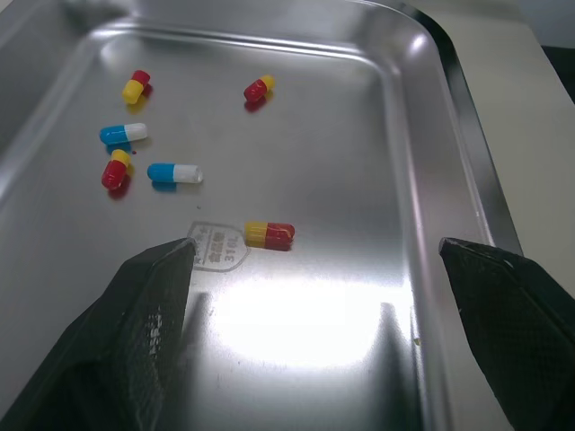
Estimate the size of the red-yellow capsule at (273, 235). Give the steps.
Actual span ≈ 1.8 cm
Edges: (245, 234), (293, 237)
Span in the image = √((293 − 245)² + (237 − 234)²) = 48 px
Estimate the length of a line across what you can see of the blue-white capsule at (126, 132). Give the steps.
Actual span ≈ 2.0 cm
Edges: (100, 138), (147, 129)
Span in the image = √((147 − 100)² + (138 − 129)²) = 48 px
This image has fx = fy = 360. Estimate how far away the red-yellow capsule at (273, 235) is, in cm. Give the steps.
Distance = focal length × actual span ÷ span in the image = 360 × 1.8 ÷ 48 = 13.5 cm
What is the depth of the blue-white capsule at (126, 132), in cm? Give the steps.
Distance = focal length × actual span ÷ span in the image = 360 × 2.0 ÷ 48 = 15.0 cm
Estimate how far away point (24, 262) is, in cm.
12.3
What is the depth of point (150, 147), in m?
0.156
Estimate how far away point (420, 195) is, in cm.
14.6
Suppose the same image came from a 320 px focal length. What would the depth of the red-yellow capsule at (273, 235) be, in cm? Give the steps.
Distance = focal length × actual span ÷ span in the image = 320 × 1.8 ÷ 48 = 12.0 cm
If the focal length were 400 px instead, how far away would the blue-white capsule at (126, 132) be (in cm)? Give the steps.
Distance = focal length × actual span ÷ span in the image = 400 × 2.0 ÷ 48 = 16.7 cm
